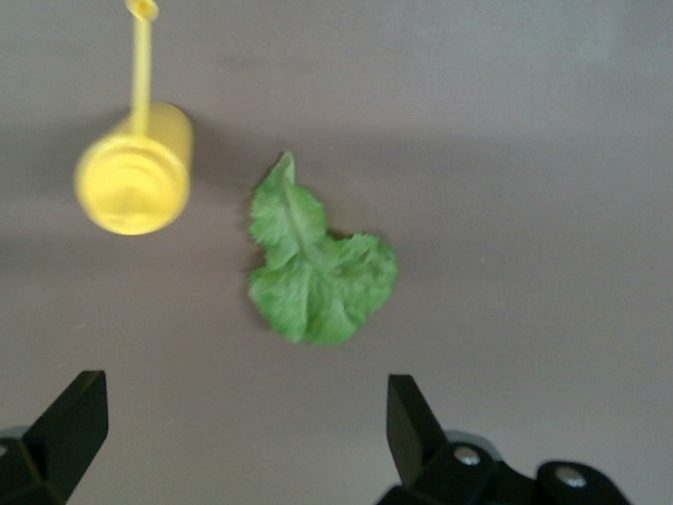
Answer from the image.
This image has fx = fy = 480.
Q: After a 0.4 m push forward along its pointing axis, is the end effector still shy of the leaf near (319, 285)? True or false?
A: false
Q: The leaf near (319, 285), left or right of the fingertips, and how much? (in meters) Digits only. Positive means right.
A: 0.04
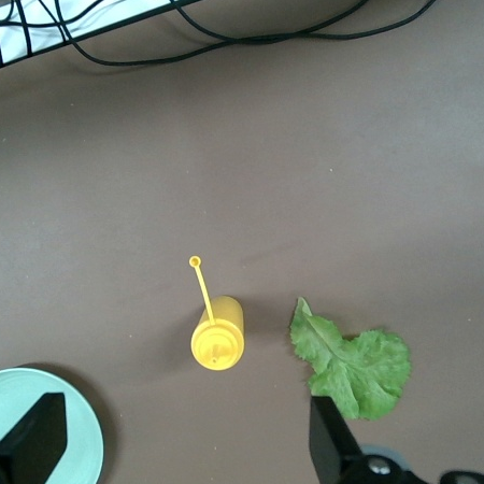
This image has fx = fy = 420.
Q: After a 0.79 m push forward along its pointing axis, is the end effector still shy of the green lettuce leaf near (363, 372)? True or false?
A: false
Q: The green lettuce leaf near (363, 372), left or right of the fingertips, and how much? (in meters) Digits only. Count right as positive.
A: 0.18
